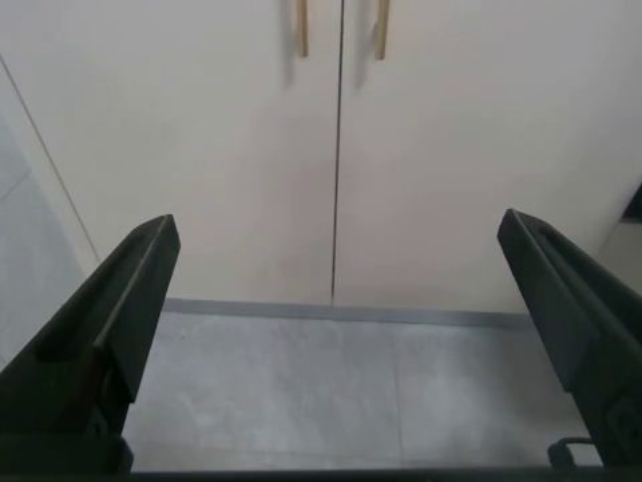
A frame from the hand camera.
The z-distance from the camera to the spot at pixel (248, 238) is 70.6 cm.
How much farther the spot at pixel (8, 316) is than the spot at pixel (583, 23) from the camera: 9.7 cm.
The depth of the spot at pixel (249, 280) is 78.1 cm.
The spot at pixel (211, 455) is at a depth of 75.7 cm.
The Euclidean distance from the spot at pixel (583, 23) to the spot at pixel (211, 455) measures 82.8 cm.
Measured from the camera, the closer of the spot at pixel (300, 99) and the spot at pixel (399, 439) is the spot at pixel (300, 99).
